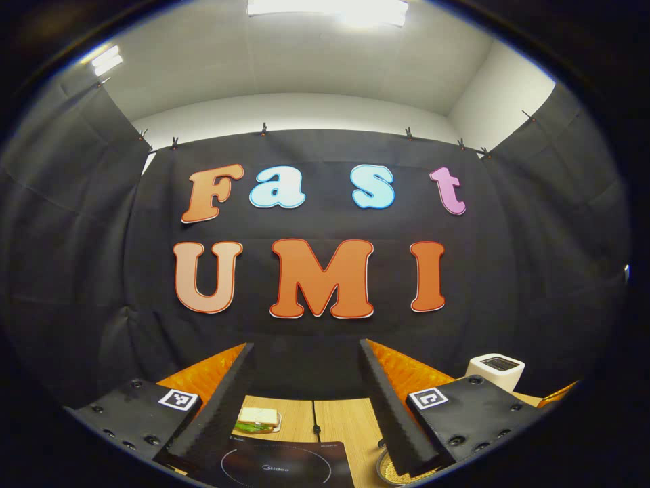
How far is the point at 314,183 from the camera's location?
870 mm

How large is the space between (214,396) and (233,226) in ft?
2.669

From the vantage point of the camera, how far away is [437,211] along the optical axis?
826 mm

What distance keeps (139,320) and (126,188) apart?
0.758 m

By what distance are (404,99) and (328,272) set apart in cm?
248.3

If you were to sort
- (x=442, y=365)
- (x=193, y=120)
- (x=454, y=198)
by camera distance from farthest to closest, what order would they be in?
(x=193, y=120) > (x=454, y=198) > (x=442, y=365)

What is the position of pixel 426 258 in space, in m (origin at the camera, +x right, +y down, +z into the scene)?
(0.392, 0.061, 0.763)

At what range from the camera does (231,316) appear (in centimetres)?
70.3

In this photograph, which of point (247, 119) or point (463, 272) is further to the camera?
point (247, 119)

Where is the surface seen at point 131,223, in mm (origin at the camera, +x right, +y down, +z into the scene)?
(-894, -115, 705)

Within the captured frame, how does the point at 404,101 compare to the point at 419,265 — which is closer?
the point at 419,265

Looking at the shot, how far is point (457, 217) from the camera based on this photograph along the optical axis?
818 mm

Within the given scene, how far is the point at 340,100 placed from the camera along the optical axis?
1.850m

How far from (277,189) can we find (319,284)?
0.469 metres

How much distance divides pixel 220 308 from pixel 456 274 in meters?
0.926

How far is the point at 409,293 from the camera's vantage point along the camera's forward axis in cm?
72.9

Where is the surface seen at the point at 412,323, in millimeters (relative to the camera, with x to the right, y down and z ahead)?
(329, 326, 699)

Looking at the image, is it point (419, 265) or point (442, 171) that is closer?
point (419, 265)

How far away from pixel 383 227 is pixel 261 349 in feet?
2.260

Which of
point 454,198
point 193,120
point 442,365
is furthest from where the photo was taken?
point 193,120

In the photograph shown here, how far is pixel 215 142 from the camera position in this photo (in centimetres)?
97.5

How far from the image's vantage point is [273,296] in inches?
28.65

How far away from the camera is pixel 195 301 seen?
70.5 cm
